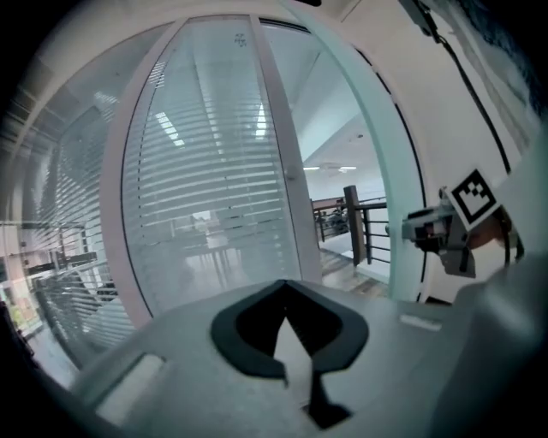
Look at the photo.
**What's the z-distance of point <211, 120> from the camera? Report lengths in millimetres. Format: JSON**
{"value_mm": 241}

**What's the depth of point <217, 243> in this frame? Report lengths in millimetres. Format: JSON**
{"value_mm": 245}

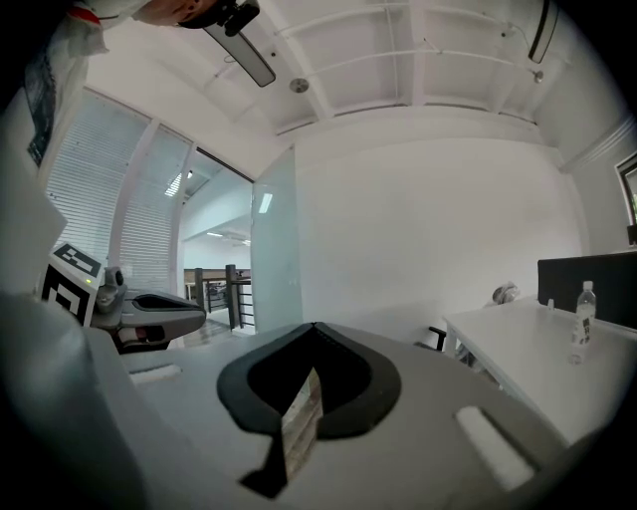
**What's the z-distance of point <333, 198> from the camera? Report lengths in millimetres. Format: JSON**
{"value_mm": 1614}

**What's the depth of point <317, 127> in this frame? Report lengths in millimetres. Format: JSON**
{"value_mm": 1974}

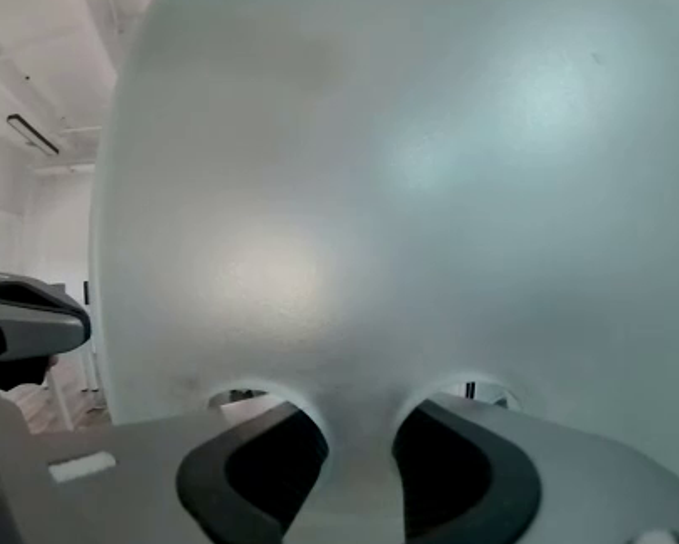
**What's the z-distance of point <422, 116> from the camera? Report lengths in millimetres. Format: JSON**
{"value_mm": 94}

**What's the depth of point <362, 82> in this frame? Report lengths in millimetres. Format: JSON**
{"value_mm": 96}

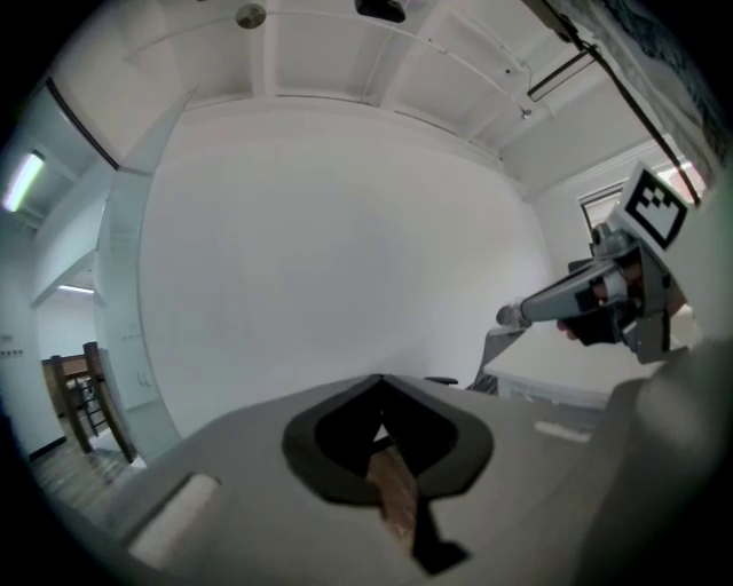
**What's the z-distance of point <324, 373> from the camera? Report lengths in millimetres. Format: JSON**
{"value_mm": 883}

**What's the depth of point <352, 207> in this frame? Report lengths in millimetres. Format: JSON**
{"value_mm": 1057}

